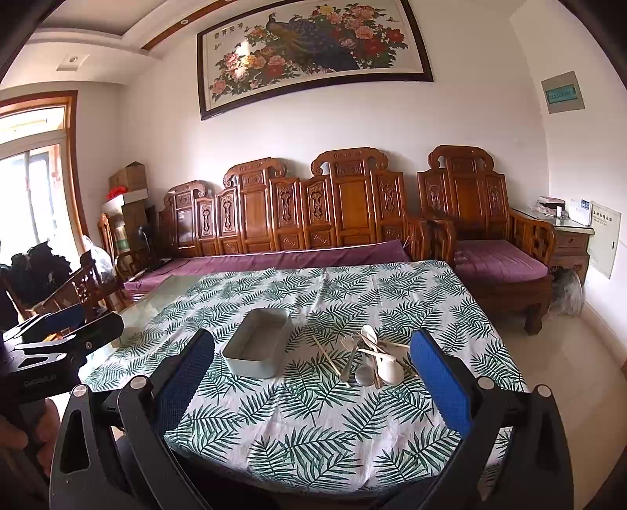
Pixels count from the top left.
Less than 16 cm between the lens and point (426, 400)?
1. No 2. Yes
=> 1
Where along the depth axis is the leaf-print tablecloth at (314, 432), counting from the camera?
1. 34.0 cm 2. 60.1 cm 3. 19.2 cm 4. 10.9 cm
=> 1
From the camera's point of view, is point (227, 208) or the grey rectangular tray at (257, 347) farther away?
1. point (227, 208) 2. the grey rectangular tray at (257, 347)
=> 1
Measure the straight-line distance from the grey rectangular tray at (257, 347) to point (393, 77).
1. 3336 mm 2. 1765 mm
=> 2
